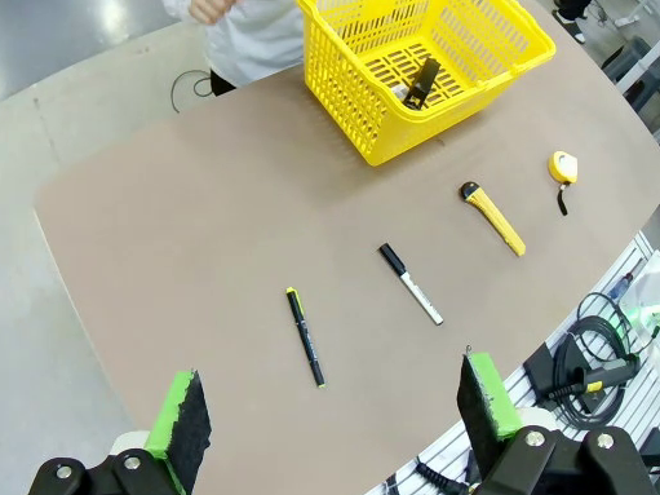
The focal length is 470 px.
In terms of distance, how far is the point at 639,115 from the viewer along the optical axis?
2344mm

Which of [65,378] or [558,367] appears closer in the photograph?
[558,367]

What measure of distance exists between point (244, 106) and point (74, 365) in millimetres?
1057

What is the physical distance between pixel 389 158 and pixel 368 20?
0.234 m

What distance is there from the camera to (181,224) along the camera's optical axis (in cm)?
60.6

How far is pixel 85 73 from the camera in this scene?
5.385 feet

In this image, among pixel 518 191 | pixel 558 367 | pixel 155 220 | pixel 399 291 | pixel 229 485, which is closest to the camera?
pixel 229 485

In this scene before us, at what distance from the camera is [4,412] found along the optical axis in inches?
45.46

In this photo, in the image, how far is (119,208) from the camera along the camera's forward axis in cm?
59.3

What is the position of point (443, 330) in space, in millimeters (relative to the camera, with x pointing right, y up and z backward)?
(160, -116, -636)

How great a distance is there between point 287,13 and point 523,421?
809 mm

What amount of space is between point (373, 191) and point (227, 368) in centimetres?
32.7

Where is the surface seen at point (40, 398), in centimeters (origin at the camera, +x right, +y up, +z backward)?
(-88.8, -48.3, -120.5)

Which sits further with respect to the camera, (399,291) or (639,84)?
(639,84)

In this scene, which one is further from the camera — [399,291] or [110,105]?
[110,105]

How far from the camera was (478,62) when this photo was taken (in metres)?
0.751

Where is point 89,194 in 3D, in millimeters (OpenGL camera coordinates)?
(-335, 72, -590)

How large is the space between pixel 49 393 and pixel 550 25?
5.722 feet

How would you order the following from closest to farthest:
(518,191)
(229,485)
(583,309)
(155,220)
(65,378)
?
(229,485) → (155,220) → (518,191) → (583,309) → (65,378)

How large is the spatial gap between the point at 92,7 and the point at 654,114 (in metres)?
3.266

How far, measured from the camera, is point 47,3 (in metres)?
1.745

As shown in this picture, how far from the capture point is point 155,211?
604 millimetres

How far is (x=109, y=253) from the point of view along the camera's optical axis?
570 mm
